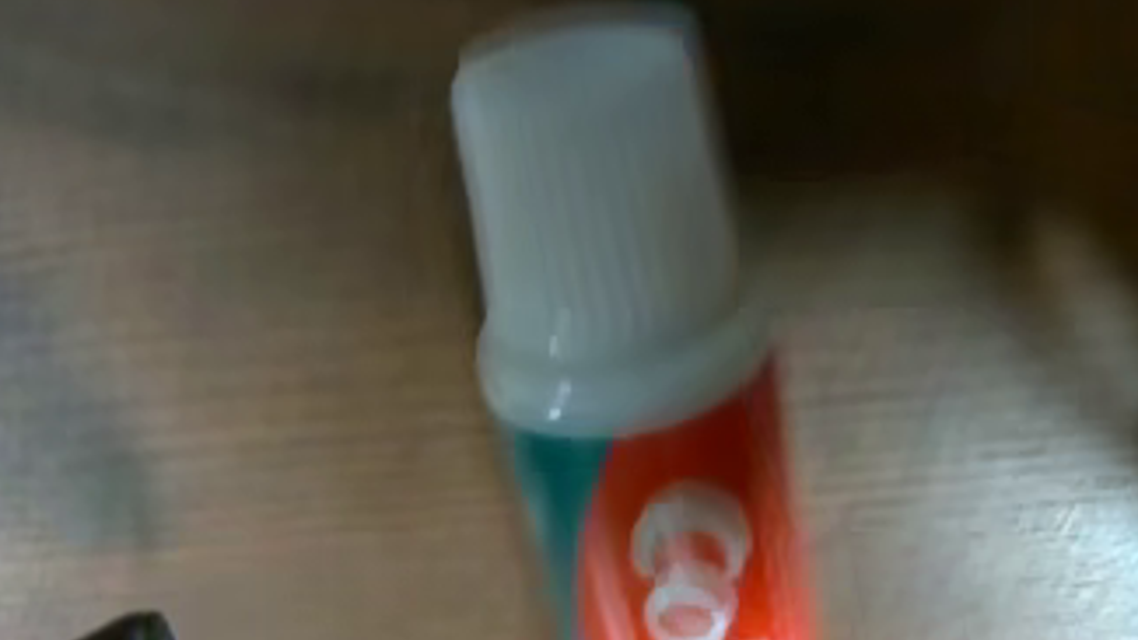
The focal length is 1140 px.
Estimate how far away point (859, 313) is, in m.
0.098
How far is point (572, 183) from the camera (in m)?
0.074
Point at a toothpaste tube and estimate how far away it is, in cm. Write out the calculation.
Location: (625, 333)
Edge pixels: (524, 486), (782, 438)
Apparent size = √((782 - 524)² + (486 - 438)²) = 262 px
Actual size ≈ 1.9 cm
Depth = focal length · actual size / apparent size = 1140 · 1.9 / 262 = 8.3 cm
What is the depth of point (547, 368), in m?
0.078
